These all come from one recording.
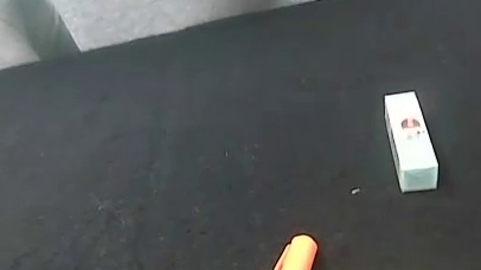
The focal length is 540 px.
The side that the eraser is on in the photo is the right.
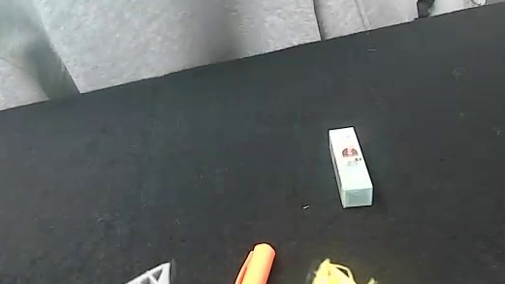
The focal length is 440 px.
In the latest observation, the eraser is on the right.
